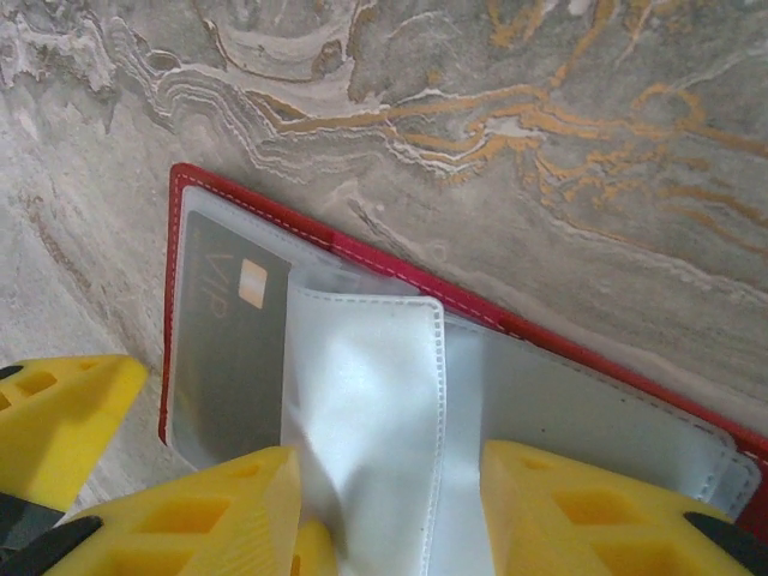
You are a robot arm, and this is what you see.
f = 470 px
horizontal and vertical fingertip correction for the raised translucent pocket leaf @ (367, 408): 5 mm to the left, 6 mm up
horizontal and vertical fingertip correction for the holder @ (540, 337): 28 mm to the right, 26 mm up
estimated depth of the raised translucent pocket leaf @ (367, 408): 100 mm
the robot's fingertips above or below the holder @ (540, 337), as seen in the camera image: below
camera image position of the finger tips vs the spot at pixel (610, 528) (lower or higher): higher
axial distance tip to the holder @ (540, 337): 6 mm
